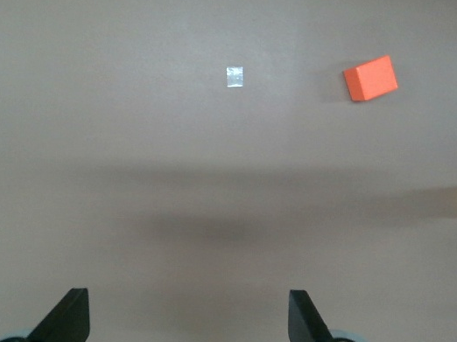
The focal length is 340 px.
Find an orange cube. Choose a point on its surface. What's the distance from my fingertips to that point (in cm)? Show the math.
Where the fingertips would meet: pixel (189, 297), depth ≈ 16.4 cm
Orange cube: pixel (370, 80), depth ≈ 47.6 cm
Ahead = object depth - fingertip depth = 47.6 - 16.4 = 31.2 cm
Right of the fingertips ≈ 23.6 cm
Down from the fingertips ≈ -18.8 cm
Total distance = √(ahead² + right² + down²) = √(31.2² + 23.6² + (-18.8)²) = 43.4 cm
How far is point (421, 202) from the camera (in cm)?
55.8
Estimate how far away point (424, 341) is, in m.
0.60
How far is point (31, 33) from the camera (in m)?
0.51
